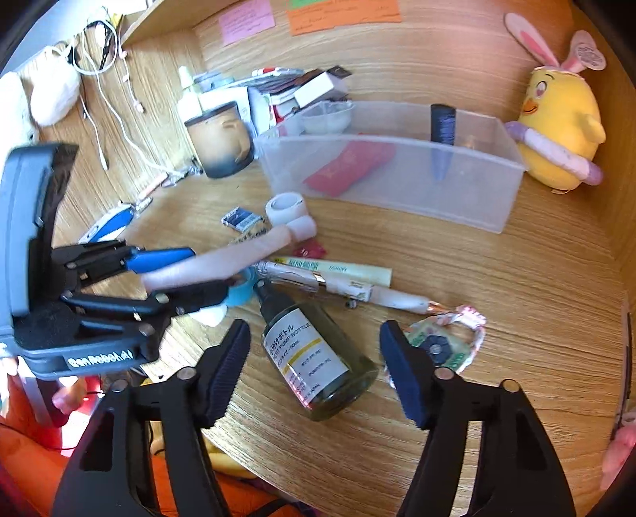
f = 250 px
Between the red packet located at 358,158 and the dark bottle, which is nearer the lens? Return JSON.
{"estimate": "dark bottle"}

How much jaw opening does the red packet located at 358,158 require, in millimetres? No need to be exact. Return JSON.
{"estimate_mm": 30}

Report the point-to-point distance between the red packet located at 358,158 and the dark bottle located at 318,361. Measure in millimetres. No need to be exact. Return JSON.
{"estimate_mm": 171}

